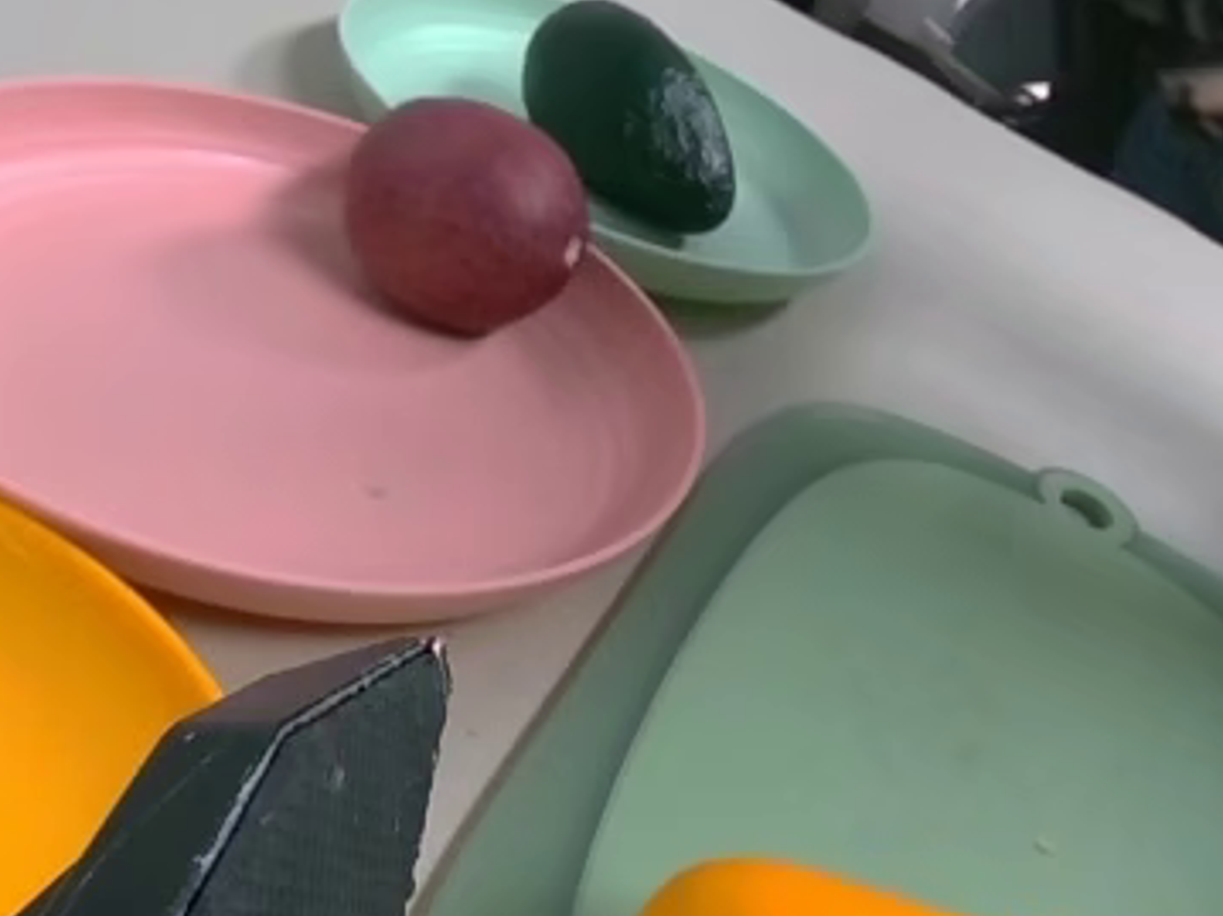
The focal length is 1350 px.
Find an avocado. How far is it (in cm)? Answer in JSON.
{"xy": [625, 100], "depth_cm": 42.3}
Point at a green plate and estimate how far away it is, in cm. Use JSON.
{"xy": [420, 32], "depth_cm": 46.8}
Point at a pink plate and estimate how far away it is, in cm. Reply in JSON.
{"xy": [86, 284], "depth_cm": 29.8}
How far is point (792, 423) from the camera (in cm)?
38.2
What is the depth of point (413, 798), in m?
0.096
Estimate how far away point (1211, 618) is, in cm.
39.7
